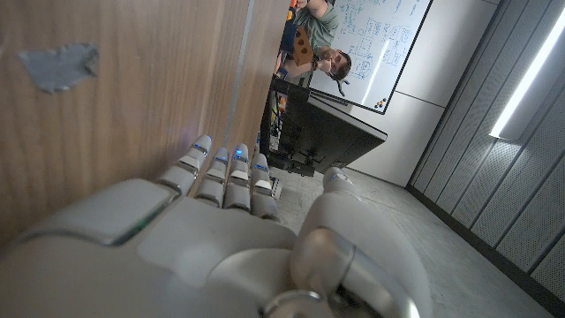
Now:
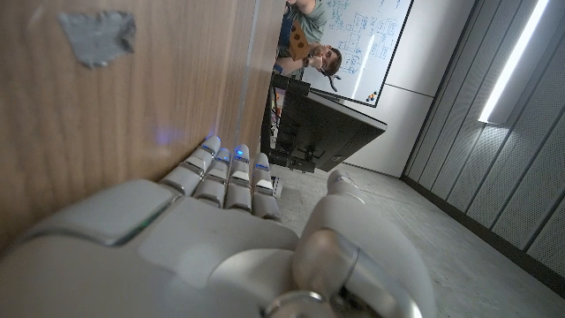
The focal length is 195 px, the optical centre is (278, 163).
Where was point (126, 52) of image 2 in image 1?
[89, 76]
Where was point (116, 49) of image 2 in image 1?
[79, 74]
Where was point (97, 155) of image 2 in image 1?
[59, 165]
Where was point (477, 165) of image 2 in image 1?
[485, 181]
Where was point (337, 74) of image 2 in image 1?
[346, 79]
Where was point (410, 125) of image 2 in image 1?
[419, 135]
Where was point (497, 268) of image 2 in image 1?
[497, 289]
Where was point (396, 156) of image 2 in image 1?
[403, 165]
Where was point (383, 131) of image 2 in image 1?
[383, 140]
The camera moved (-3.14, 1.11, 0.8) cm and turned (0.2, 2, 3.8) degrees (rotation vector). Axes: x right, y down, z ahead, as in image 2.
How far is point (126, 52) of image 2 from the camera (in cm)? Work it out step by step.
Same point in image 1: (89, 76)
Lens distortion: small, but non-square pixels can throw off triangulation
Depth by eye ≈ 8.1 cm
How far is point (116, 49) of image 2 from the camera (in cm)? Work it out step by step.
Same point in image 1: (79, 74)
Lens distortion: small, but non-square pixels can throw off triangulation
Depth by eye ≈ 7.7 cm
